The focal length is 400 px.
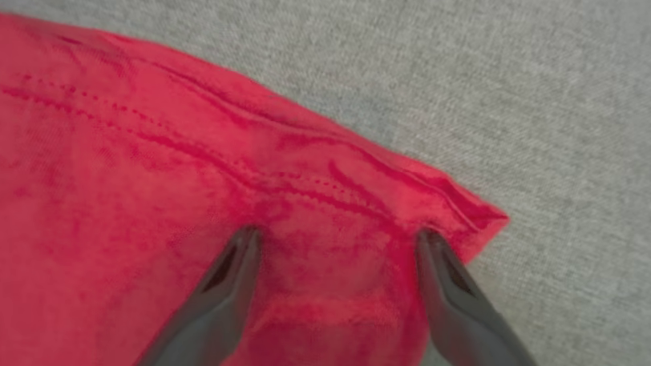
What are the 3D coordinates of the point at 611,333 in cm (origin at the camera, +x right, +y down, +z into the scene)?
(6.5, 3.4, 8.7)

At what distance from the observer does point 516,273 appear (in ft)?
0.287

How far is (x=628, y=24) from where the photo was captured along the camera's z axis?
0.094 m

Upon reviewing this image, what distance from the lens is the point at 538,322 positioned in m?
0.087

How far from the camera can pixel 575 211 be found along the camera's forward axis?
0.290 ft

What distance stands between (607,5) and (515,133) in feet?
0.130

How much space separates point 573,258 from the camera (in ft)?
0.287

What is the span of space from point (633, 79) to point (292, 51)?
0.265ft

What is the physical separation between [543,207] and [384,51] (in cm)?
5.2

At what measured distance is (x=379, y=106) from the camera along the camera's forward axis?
9.5 centimetres

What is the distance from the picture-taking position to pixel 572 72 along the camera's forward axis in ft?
0.303

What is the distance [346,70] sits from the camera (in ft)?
0.317

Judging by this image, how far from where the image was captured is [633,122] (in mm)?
90

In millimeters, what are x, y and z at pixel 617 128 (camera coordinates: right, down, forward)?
(67, -12, 90)

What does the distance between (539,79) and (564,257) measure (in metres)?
0.041

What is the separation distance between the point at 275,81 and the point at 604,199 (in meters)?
0.081

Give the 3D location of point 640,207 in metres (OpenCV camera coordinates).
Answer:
(0.072, 0.006, 0.089)

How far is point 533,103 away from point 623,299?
0.162 feet
